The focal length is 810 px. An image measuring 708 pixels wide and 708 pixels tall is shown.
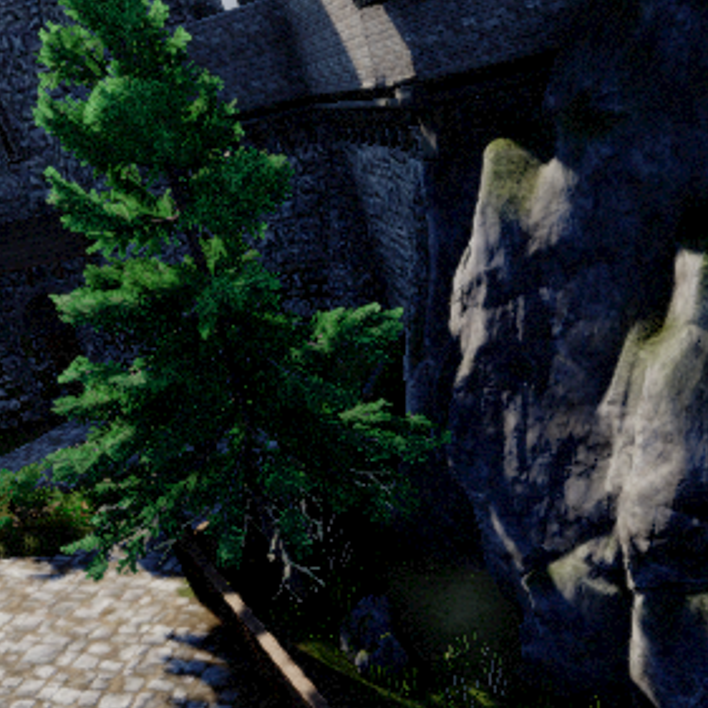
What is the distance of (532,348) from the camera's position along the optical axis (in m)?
11.8

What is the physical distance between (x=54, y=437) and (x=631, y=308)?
21881 mm

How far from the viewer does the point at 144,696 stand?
36.3 ft

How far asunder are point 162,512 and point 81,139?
5.09m

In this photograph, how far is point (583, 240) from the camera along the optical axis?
11.3 m

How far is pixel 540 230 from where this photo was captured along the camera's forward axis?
11781 millimetres

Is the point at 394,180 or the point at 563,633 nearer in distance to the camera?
the point at 563,633

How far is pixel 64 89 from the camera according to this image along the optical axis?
2552cm

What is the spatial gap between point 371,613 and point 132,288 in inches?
243

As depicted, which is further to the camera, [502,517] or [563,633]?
[502,517]

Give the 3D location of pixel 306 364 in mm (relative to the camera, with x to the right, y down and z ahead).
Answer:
(-635, 206, 11906)

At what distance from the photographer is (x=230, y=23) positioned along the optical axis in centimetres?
2443

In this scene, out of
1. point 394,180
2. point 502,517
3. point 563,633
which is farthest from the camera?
point 394,180

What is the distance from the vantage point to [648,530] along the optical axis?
10009 millimetres

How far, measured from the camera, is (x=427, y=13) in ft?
44.6

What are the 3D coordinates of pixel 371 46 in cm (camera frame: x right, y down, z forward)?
(44, -563, 1591)

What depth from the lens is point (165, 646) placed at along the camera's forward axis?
12051mm

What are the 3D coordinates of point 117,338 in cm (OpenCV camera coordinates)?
(-777, -32, 2845)

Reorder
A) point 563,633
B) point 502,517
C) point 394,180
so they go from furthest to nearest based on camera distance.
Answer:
point 394,180, point 502,517, point 563,633

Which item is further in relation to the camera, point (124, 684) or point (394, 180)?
point (394, 180)

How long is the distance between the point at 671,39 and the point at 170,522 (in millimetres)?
9742

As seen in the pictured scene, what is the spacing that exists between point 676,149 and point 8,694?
1185 cm

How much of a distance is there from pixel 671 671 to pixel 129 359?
2247 centimetres
